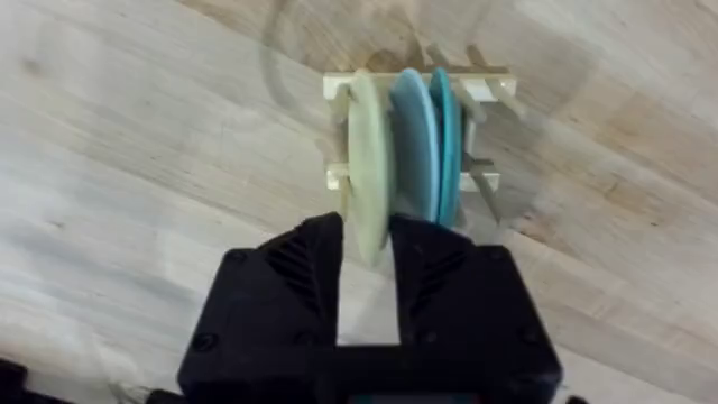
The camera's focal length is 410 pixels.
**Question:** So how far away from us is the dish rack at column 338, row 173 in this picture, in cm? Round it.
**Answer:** 29 cm, roughly.

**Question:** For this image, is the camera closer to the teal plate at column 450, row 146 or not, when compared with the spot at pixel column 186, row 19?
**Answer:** Yes

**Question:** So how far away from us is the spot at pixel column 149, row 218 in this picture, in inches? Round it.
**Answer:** 13 in.

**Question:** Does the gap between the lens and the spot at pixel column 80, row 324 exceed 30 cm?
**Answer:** Yes

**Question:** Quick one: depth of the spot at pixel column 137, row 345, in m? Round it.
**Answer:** Roughly 0.41 m.

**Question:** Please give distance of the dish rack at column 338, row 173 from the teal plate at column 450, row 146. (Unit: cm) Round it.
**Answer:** roughly 11 cm

